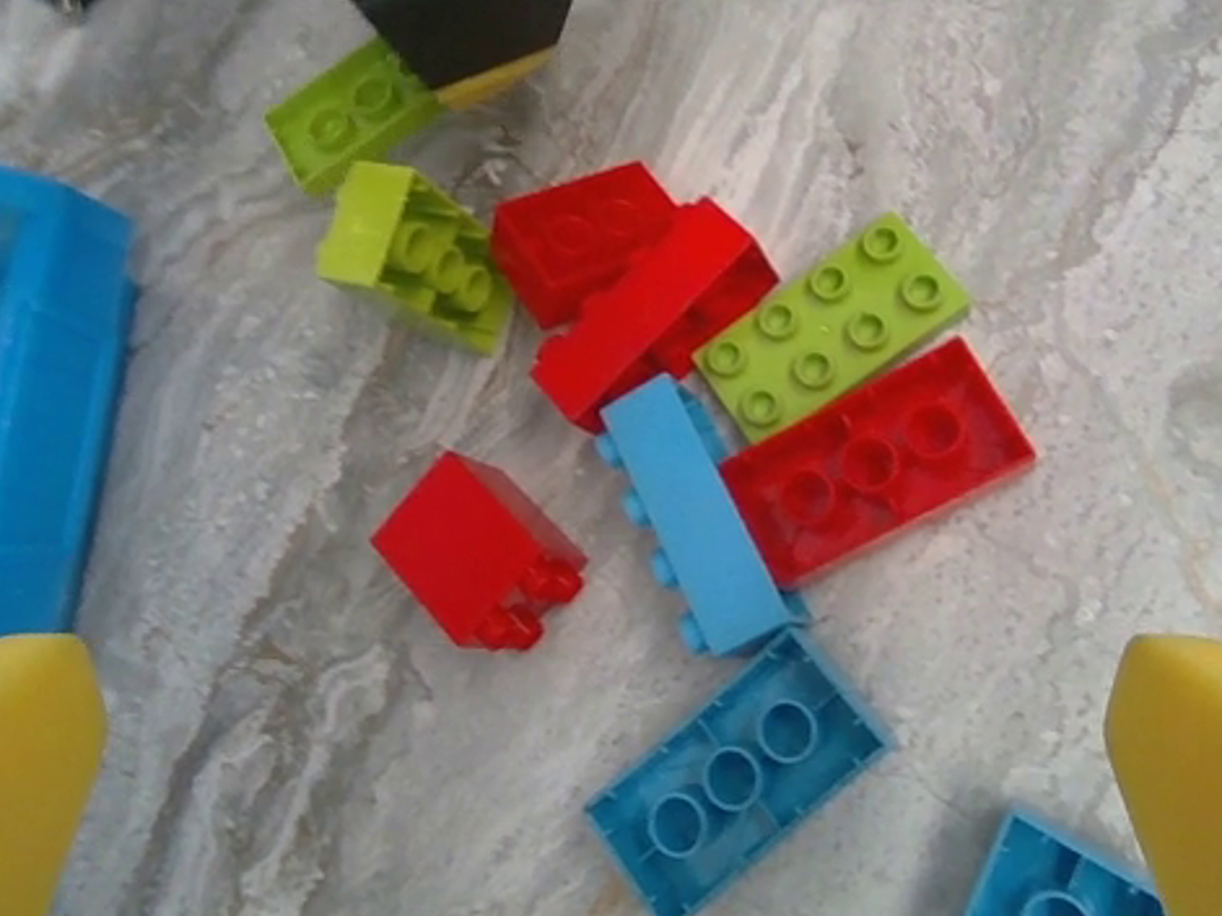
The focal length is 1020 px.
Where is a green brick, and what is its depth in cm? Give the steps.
Position in the image: (880, 297)
Endpoints: (724, 405), (932, 260)
Size in the image = √((932 − 724)² + (405 − 260)²) = 254 px
True size ≈ 6.3 cm
Distance = focal length × true size / size in the image = 1020 × 6.3 / 254 = 25.3 cm
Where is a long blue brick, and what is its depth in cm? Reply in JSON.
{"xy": [1044, 880], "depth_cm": 19.5}
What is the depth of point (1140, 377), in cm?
23.4
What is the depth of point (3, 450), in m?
0.292
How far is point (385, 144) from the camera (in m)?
0.300
